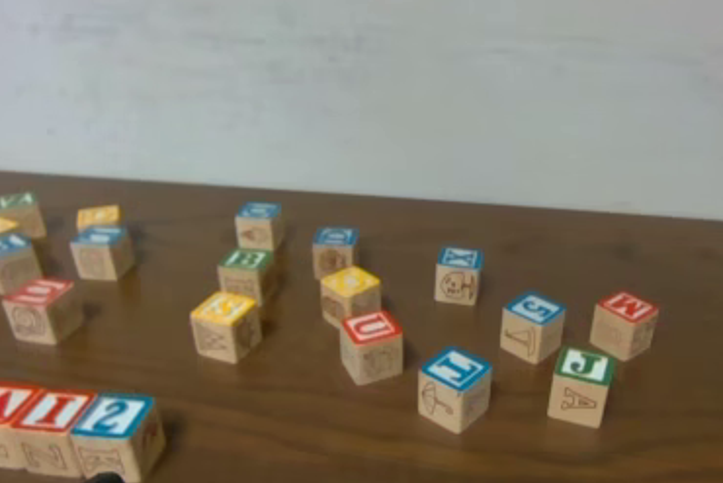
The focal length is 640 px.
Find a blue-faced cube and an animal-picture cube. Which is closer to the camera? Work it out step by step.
Blue-faced cube: pixel (460, 264), depth ≈ 44.8 cm
Animal-picture cube: pixel (116, 437), depth ≈ 29.2 cm
Comparison: 29.2 < 44.8
Answer: animal-picture cube
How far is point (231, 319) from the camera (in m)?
0.381
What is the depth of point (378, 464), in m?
0.326
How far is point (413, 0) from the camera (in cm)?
53.6
